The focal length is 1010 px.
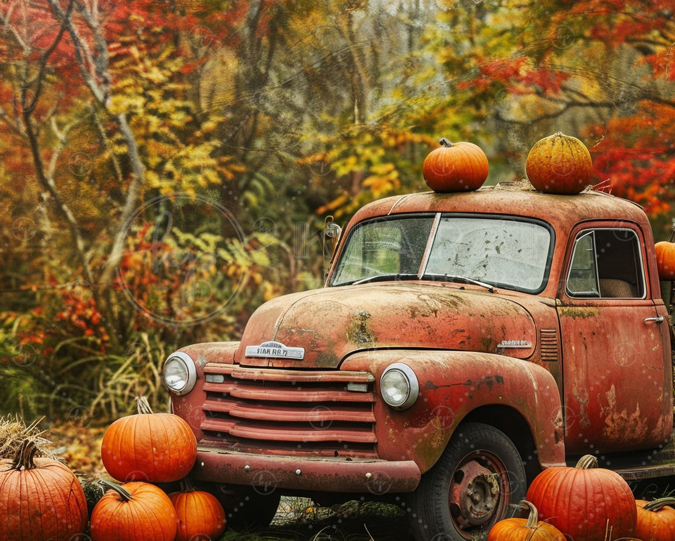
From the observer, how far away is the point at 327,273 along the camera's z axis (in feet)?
24.1

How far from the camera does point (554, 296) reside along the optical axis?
640 centimetres

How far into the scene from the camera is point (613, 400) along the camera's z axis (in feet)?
21.6

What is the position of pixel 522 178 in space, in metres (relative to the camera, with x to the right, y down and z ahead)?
(1.39, -0.69, 7.54)

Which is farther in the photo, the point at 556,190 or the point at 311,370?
the point at 556,190

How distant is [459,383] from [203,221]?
22.8 ft

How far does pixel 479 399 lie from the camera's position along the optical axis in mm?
5508

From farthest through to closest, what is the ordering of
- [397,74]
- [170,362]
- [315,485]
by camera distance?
[397,74]
[170,362]
[315,485]

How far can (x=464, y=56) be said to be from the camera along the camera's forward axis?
12876 millimetres

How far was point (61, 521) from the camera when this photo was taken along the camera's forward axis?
538 cm

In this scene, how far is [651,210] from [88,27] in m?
7.04

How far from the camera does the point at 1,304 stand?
1108cm

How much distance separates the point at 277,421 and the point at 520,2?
28.7 feet

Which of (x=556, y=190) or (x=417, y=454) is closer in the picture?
(x=417, y=454)

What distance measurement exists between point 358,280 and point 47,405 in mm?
5008

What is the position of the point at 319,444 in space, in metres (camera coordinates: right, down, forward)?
(-0.10, 0.94, 5.47)

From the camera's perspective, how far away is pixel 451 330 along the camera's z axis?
230 inches

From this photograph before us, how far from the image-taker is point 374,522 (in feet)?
22.2

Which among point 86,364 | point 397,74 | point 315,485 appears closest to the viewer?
point 315,485

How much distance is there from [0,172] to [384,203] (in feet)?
19.8

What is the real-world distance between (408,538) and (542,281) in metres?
1.82

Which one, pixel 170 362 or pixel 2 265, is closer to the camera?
pixel 170 362

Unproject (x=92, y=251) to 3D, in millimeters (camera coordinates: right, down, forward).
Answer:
(-2804, -221, 11473)
